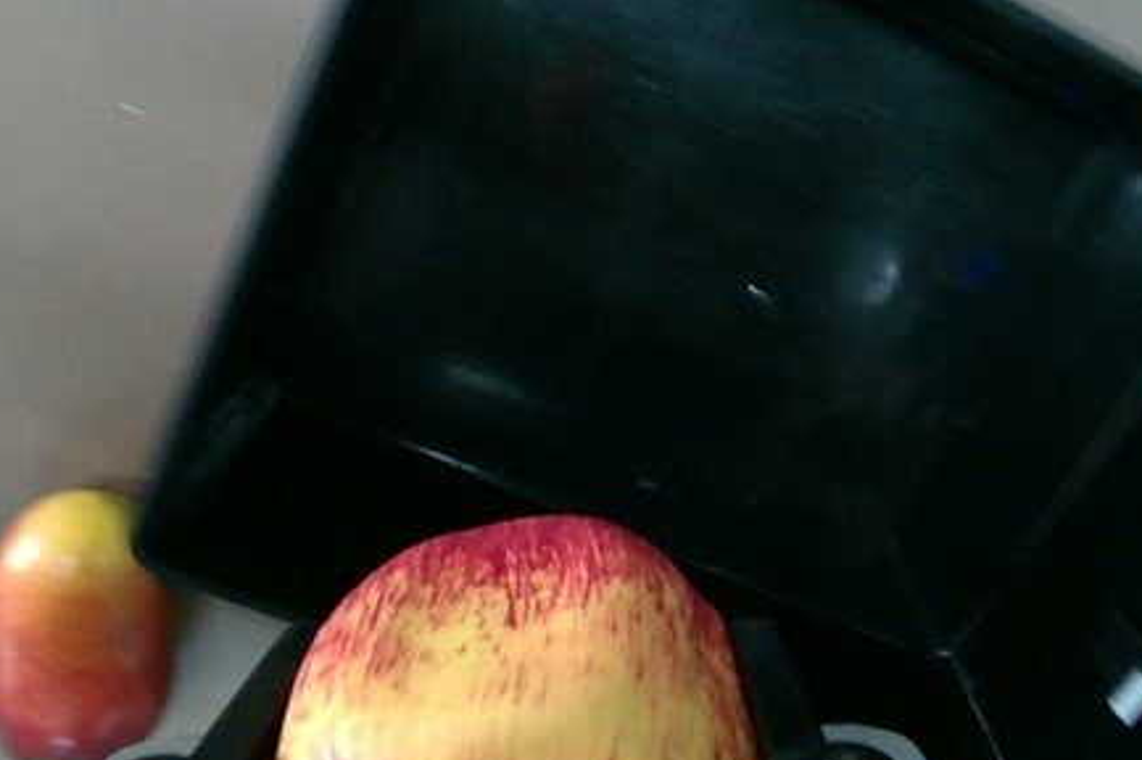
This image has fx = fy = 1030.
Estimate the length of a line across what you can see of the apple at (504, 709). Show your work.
Actual size ≈ 5.9 cm
Edge pixels: (286, 709), (747, 709)
Apparent size = 747 - 286 = 461 px
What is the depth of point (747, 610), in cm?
40.6
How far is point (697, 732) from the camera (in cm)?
12.4
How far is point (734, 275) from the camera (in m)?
0.370
